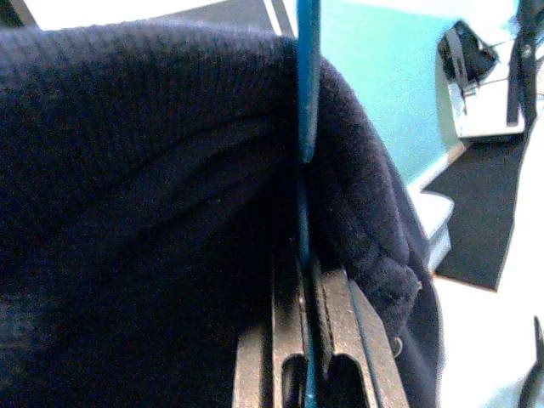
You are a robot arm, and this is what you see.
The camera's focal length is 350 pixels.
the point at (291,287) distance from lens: 7.6 centimeters
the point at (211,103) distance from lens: 6.8 centimeters
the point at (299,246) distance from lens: 8.3 centimeters
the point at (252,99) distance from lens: 7.3 centimeters
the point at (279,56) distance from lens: 7.1 centimeters
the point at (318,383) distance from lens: 6.8 centimeters
